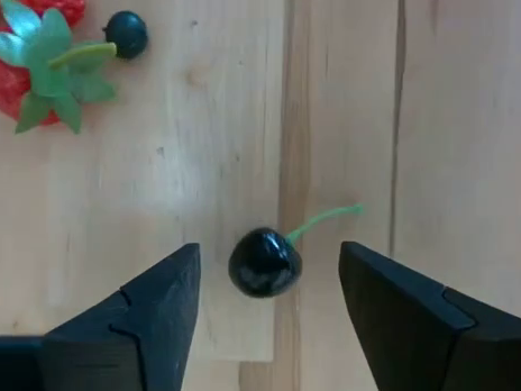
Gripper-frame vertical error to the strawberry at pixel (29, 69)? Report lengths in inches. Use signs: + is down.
-2.2
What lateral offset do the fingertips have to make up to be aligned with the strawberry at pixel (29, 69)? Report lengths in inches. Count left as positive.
2.9
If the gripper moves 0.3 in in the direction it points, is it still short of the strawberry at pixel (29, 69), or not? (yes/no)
Yes
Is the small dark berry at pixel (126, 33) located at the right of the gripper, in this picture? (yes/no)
No
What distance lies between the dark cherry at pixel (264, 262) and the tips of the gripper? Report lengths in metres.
0.019
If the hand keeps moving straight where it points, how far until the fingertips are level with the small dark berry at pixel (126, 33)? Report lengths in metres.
0.041
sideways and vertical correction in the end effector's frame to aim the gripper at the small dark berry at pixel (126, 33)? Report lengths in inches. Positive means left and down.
(2.0, -2.6)
